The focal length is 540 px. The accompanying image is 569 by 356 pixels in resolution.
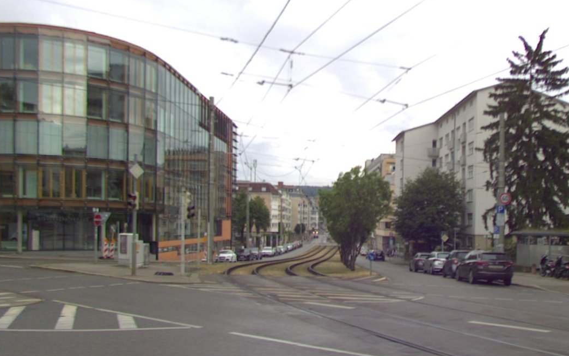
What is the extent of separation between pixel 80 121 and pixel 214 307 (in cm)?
3781

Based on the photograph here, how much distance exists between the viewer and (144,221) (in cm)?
5122

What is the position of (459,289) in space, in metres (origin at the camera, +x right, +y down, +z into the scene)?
(6.04, 3.69, 17.90)

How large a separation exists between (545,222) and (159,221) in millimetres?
33669

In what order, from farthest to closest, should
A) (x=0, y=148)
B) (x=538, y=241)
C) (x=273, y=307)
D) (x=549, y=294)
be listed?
(x=0, y=148) → (x=538, y=241) → (x=549, y=294) → (x=273, y=307)

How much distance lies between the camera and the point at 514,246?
42033mm

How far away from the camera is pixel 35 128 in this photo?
4461 centimetres

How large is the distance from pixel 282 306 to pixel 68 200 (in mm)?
37149

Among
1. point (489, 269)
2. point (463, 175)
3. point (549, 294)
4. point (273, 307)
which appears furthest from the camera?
point (463, 175)

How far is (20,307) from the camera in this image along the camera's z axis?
11338 millimetres

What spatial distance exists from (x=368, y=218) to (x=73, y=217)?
25.4 metres

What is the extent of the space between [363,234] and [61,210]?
77.5ft

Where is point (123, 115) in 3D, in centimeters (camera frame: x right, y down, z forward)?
(-1309, -491, 4770)

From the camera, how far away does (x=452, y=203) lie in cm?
6014

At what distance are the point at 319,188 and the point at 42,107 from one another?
73.3ft

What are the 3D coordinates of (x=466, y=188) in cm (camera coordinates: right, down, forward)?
(2204, 121, 6345)

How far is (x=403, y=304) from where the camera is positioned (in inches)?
479

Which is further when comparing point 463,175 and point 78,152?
point 463,175

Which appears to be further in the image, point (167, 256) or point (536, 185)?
point (167, 256)

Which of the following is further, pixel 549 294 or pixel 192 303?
pixel 549 294

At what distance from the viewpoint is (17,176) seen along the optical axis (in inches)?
1752

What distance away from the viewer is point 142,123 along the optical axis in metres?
50.9

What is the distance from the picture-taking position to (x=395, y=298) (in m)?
13.7
